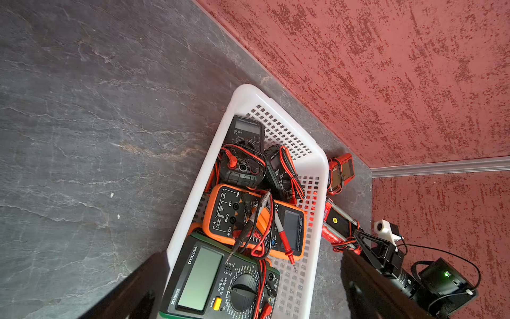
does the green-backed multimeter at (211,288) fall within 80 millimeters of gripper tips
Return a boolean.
false
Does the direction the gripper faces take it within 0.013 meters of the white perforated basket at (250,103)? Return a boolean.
false
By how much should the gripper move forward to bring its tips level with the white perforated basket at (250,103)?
25.0 centimeters
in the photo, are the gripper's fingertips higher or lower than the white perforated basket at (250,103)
lower
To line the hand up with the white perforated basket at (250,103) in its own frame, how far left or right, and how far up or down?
0.4 centimeters to the left / 2.8 centimeters up
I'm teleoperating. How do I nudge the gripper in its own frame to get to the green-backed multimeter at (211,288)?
5.4 centimeters to the left / 15.7 centimeters down / 7.3 centimeters forward
